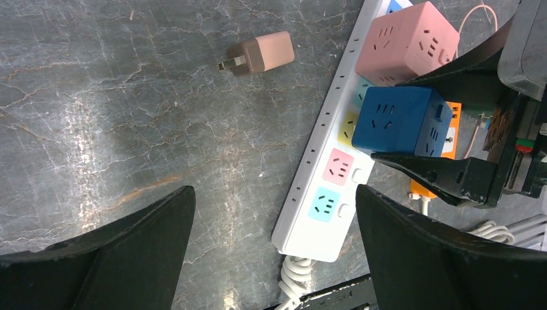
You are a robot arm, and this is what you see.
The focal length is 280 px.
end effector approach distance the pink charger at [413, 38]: 14.0 cm.
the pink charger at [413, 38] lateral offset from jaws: Right by 11.5 cm.
